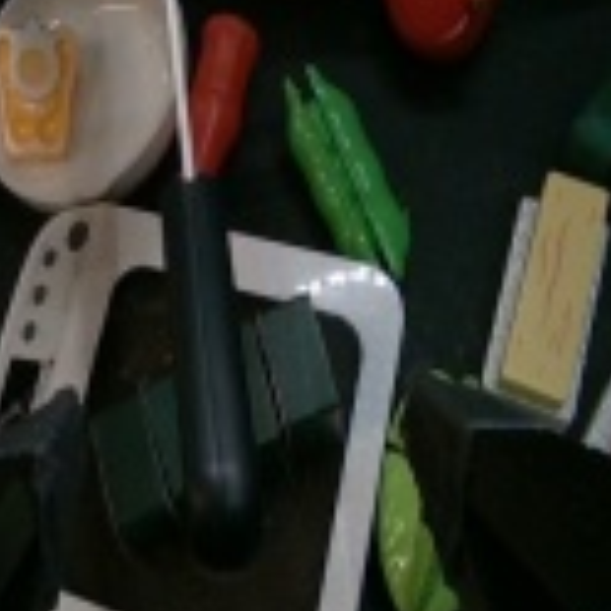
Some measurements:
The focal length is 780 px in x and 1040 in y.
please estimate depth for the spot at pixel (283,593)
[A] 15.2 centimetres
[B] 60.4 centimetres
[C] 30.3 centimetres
C
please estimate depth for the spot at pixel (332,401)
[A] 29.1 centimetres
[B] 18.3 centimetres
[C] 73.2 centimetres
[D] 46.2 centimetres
A
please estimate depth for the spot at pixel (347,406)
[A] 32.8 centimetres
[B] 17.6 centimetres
A
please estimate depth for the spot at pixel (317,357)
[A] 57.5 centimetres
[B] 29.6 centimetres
B
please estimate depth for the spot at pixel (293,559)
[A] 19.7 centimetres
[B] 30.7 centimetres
B
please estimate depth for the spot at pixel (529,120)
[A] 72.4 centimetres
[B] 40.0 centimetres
B
